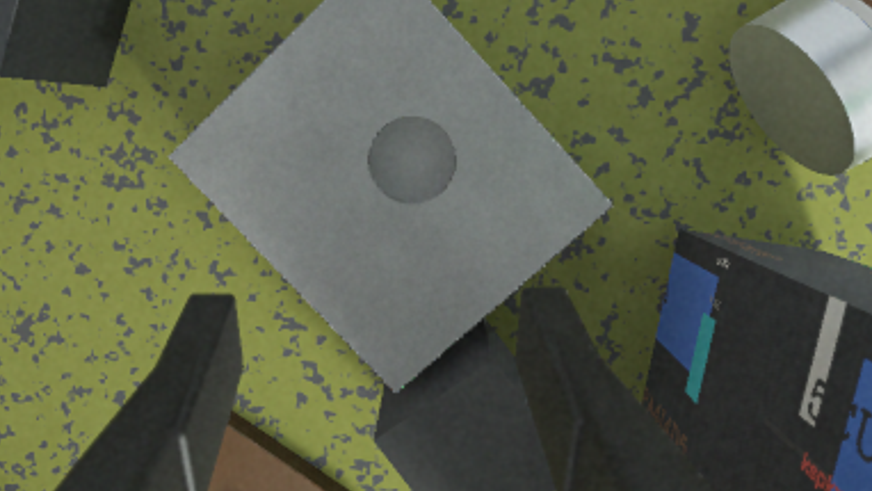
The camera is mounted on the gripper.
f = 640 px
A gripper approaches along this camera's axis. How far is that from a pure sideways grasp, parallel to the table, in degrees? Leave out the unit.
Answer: 79
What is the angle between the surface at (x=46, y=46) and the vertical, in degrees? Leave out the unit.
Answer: 0
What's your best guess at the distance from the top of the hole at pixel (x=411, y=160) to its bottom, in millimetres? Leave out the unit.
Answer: 7
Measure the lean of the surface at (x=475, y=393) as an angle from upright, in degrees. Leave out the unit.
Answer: 90
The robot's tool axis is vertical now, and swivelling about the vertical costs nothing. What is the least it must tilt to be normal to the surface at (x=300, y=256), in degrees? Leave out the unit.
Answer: 0
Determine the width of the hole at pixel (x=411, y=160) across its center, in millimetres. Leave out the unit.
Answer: 25
